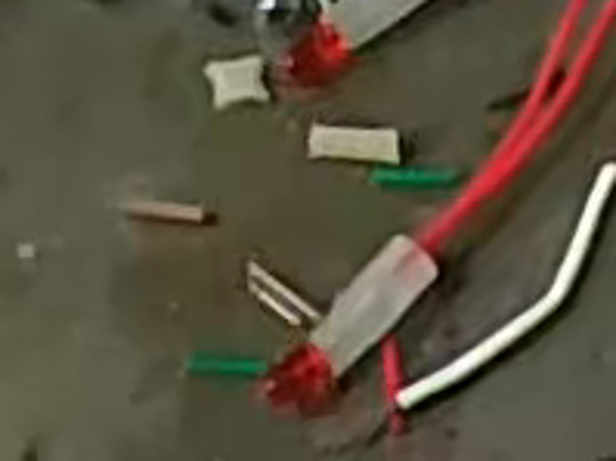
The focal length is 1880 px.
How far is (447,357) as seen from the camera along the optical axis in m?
0.23

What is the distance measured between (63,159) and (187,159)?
0.02 meters

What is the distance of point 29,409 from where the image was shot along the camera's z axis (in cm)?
22.9

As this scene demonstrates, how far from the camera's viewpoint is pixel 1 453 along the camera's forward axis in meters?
0.23

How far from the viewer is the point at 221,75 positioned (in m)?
0.25

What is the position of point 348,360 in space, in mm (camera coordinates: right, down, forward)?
(5, 16, 225)

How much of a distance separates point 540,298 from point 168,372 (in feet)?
0.15

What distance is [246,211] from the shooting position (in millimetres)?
237

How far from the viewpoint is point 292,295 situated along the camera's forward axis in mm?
231

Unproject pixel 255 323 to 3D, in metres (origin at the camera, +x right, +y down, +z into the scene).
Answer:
(-0.006, 0.011, 0.230)

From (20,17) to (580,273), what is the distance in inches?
3.25

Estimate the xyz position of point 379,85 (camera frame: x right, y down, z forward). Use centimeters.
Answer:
(0.9, -1.9, 24.4)

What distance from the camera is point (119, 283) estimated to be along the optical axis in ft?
0.77

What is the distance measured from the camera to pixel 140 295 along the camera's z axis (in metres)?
0.23

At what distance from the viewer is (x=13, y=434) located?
0.746 ft

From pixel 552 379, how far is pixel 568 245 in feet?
0.06

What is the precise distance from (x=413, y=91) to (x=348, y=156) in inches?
0.50
